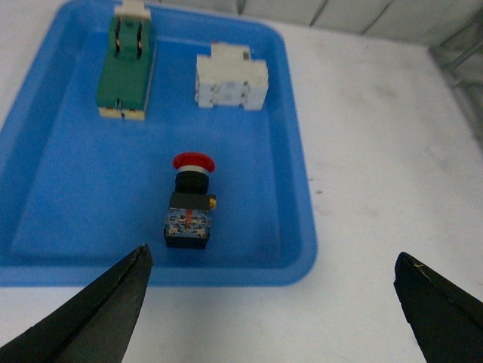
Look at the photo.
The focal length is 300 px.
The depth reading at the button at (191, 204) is 9 inches.
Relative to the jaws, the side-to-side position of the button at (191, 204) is 2 inches to the left.
